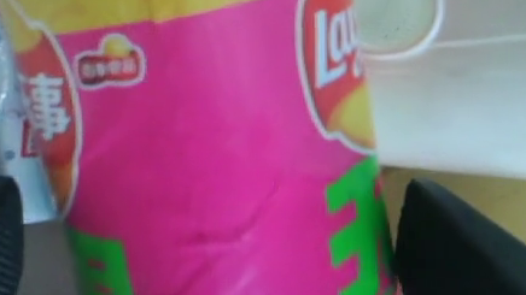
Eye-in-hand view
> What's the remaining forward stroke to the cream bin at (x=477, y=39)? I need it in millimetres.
11
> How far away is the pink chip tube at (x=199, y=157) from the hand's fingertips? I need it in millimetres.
32
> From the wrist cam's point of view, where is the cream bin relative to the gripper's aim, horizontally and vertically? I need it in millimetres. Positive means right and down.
[52, -34]
